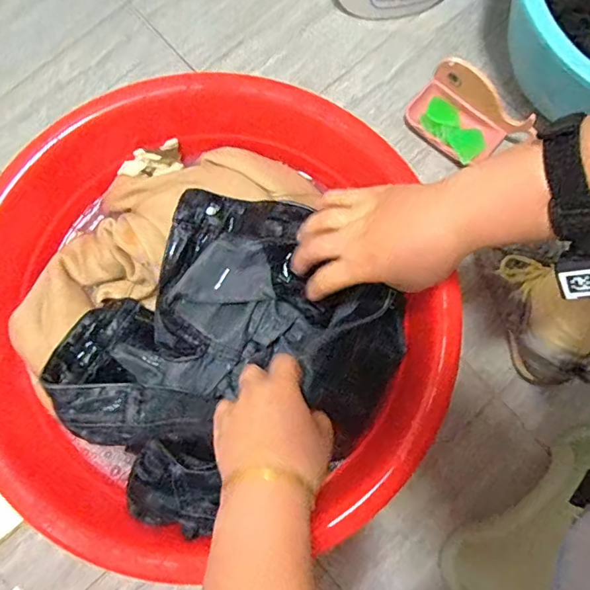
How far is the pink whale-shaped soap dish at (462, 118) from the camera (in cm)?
67.5
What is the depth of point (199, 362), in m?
0.450
